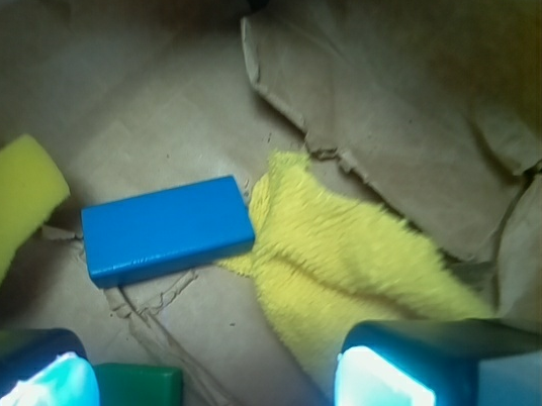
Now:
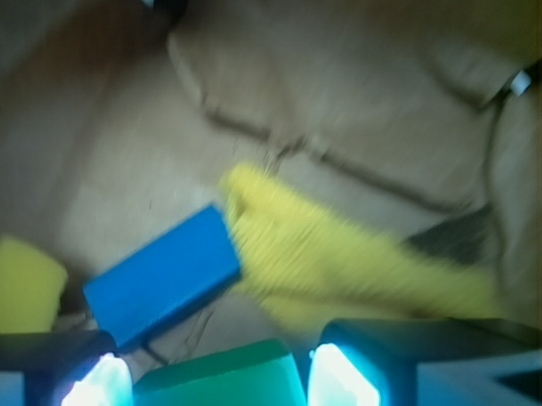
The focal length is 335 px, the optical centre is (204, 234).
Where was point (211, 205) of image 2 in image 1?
[232, 177]
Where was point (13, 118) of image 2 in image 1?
[78, 33]
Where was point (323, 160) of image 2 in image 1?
[350, 173]
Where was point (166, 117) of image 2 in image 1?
[216, 89]
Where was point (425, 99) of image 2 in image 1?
[459, 156]
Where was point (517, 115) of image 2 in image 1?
[541, 193]
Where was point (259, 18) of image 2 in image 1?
[331, 33]
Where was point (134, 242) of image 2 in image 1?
[145, 190]
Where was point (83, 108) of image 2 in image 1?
[143, 53]
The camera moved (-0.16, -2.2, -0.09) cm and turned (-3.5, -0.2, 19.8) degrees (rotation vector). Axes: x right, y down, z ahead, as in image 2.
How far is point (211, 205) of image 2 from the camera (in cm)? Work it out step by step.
In image 1: (232, 177)
Lens distortion: small
With the camera's turn undone = (232, 177) rotated by (3.5, 0.2, -19.8) degrees = (209, 150)
Parallax in y = 150 - 205 = -55 px
Pixels from centre = 150 - 234 = -84 px
Depth = (focal length * move down - pixels from centre * move ahead) / parallax = (335 * (-2.2) - (-84) * (-0.09)) / (-55) = (-737 - 7.56) / (-55) = -744.56 / (-55) = 13.5 cm
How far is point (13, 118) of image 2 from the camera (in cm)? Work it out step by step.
In image 1: (78, 33)
Lens distortion: too large to triangulate
Depth by eye ~ 12.9 cm
